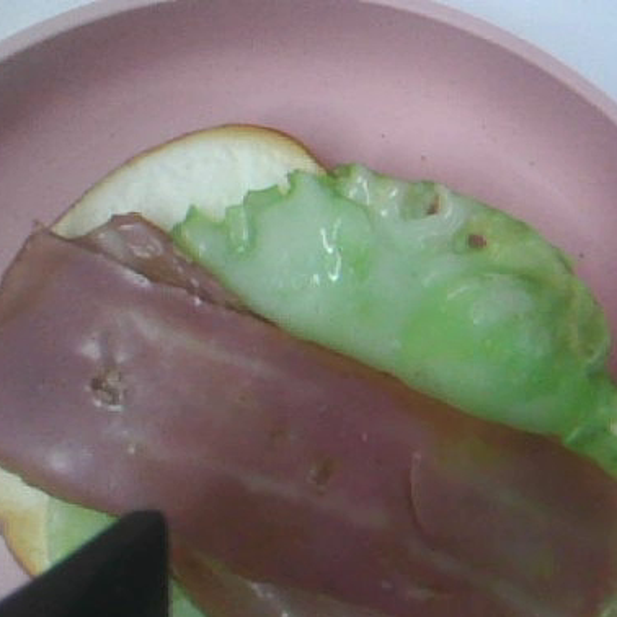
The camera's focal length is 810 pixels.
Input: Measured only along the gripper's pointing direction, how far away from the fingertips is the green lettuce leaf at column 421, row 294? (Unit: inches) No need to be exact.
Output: 2 inches.
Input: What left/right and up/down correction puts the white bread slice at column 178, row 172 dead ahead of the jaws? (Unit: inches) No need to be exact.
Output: Left by 2 inches, up by 2 inches.
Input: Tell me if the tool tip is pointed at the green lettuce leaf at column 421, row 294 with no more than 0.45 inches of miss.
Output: No.
